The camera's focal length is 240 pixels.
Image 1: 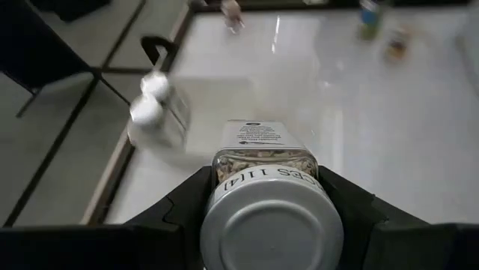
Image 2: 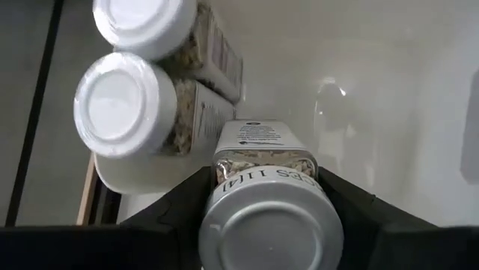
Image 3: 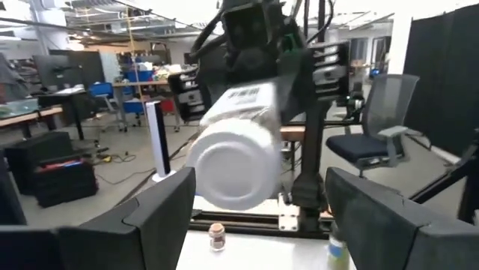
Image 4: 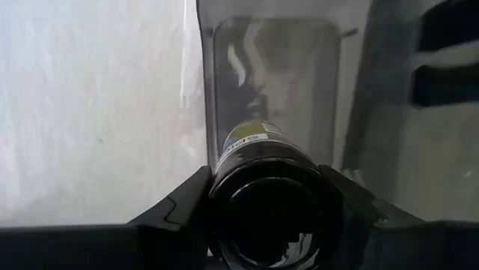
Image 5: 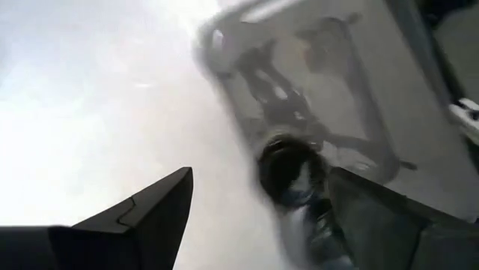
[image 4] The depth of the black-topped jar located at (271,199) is 3.0 inches.
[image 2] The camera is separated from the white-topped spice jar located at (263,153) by 3.5 inches.
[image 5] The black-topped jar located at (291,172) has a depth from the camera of 9.9 inches.
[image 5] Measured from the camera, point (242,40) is 9.5 inches away.
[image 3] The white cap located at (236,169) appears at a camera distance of 4.3 inches.
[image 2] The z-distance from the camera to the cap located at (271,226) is 2.7 inches.
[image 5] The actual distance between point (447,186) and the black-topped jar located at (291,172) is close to 5.9 inches.
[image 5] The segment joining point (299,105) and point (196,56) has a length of 4.6 inches.
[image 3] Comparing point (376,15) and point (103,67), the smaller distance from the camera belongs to point (376,15).
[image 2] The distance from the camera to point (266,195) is 2.6 inches.
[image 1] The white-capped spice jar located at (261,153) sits 3.9 inches from the camera.
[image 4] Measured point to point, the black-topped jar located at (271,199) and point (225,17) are 7.4 inches apart.
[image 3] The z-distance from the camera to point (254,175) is 4.3 inches.
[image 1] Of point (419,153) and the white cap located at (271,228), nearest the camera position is the white cap located at (271,228).
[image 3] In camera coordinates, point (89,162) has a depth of 101.1 inches.
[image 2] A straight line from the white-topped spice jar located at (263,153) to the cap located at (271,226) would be 1.1 inches long.
